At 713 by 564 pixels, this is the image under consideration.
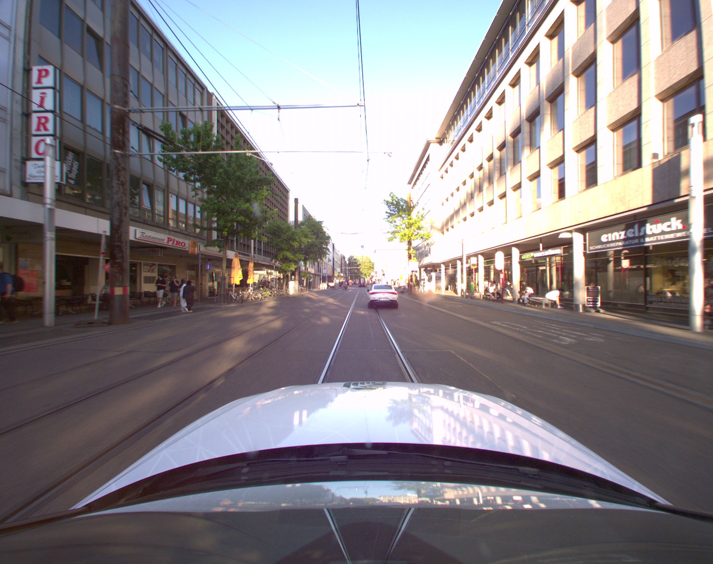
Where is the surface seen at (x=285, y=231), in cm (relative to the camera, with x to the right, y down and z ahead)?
(-842, -538, 2957)

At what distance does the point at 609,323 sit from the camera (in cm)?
840

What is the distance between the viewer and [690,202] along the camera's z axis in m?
7.52

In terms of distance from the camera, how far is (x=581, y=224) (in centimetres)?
1182

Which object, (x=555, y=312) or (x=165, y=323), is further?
(x=555, y=312)

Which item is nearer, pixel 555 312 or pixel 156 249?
pixel 555 312

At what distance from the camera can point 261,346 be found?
668 cm

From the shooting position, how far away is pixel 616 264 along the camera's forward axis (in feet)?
56.8

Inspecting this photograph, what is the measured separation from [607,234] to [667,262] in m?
3.60

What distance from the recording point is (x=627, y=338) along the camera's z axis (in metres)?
7.13

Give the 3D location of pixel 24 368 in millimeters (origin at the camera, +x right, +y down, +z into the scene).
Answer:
(-5923, 1519, 4682)

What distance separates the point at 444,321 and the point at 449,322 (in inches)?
13.1

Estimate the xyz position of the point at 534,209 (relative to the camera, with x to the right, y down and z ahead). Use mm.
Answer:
(9990, -4013, 15444)

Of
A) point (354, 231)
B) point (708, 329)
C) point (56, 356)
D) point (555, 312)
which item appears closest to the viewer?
point (56, 356)

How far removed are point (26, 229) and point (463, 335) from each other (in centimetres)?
1570

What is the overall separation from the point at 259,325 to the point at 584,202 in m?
14.5

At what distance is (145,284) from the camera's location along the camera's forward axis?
52.4 ft

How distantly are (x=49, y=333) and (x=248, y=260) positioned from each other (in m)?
17.2

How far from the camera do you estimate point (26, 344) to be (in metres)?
6.31

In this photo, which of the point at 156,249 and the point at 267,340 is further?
the point at 156,249

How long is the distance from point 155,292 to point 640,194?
23.0 m

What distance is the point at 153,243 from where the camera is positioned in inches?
525

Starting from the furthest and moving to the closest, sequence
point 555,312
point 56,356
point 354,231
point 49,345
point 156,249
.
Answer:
point 354,231 → point 156,249 → point 555,312 → point 49,345 → point 56,356
